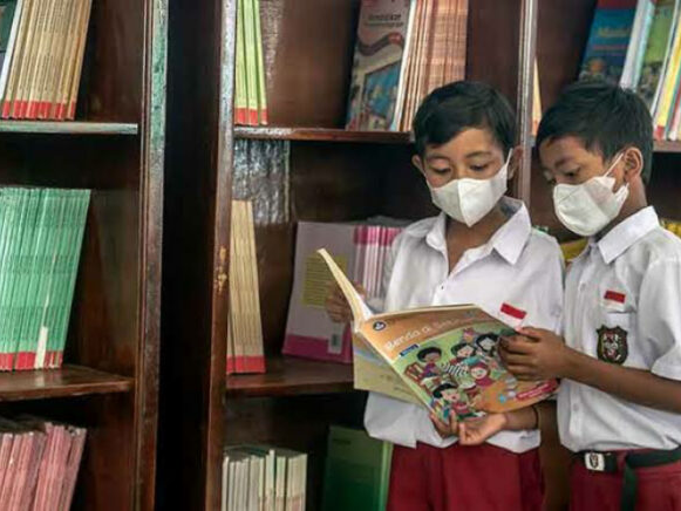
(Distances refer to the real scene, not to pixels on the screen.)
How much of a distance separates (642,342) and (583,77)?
100 cm

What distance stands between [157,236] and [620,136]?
75 centimetres

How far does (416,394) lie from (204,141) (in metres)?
0.55

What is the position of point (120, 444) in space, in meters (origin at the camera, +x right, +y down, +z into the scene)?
(-0.36, 0.31, 2.35)

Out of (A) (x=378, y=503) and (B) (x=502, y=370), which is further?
(A) (x=378, y=503)

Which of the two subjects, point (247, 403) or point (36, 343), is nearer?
point (36, 343)

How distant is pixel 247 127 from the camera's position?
2.43 m

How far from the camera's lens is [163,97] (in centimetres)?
228

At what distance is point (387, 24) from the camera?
2.70 m

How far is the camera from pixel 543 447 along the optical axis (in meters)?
2.88

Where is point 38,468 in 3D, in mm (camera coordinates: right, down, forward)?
(-500, 352, 2350)

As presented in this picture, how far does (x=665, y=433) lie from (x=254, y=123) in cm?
89

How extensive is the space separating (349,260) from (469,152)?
0.48 meters

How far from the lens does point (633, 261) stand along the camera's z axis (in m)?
2.20

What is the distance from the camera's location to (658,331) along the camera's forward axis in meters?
2.14

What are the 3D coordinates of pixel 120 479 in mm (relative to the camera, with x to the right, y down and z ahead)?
(-363, 370, 2341)

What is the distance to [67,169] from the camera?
2.49 meters

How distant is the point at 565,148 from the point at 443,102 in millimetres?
218

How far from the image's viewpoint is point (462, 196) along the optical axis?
7.44 ft

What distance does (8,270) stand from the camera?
2.32m

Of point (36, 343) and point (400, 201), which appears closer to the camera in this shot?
point (36, 343)
